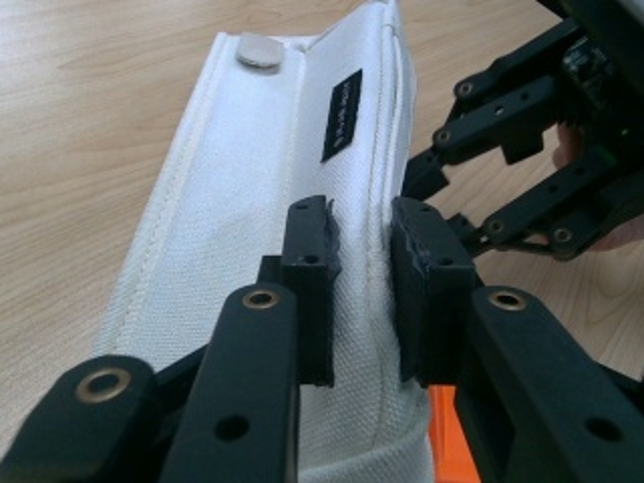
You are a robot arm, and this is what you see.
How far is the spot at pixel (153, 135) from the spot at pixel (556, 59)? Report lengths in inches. 7.3 inches
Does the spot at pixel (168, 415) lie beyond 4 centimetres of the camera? Yes
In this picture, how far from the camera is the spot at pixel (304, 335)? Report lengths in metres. 0.086 metres
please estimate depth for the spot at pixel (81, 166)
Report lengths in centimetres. 19.9 centimetres
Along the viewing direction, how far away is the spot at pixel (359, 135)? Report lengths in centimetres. 14.7 centimetres
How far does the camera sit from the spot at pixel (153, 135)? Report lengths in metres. 0.221 metres
